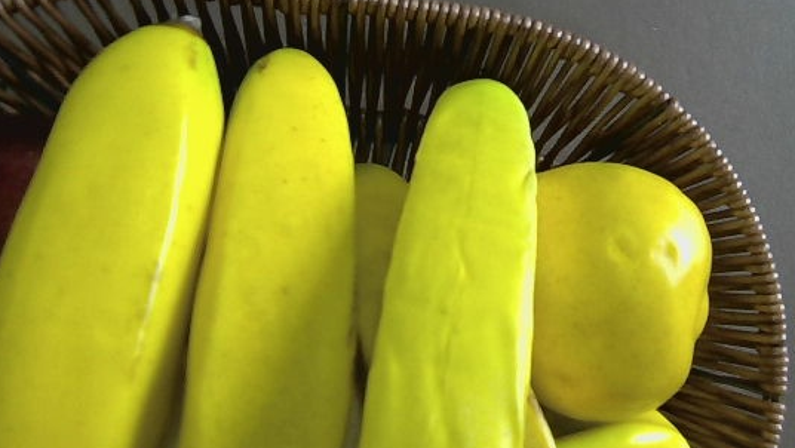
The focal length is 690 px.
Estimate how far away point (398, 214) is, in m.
0.176
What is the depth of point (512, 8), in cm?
25.7
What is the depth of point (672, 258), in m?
0.187
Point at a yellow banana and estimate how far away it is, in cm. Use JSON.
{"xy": [94, 279], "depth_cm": 13.8}
